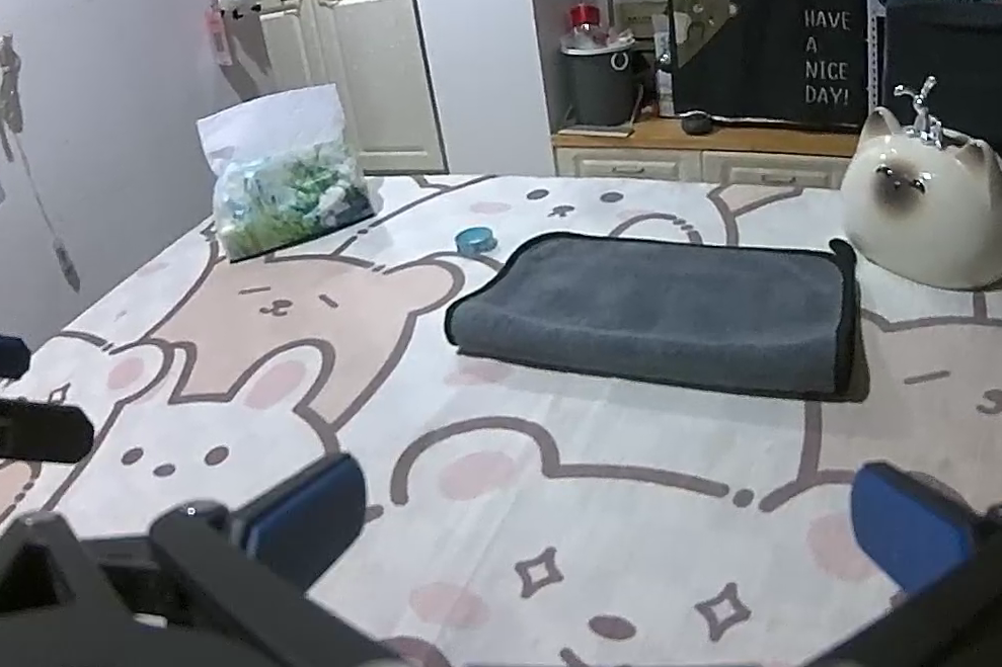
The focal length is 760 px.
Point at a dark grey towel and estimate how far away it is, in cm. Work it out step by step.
Pixel: (675, 314)
Opposite edges: (448, 310), (856, 319)
Span in the image = sqrt((856 - 448)^2 + (319 - 310)^2) = 408 px
Real span ≈ 30.6 cm
Depth = focal length * real span / span in the image = 760 * 30.6 / 408 = 57.0 cm
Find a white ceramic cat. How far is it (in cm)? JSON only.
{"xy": [934, 210], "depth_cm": 55.9}
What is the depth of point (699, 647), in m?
0.34
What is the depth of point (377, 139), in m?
2.76
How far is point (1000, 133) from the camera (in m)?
1.22
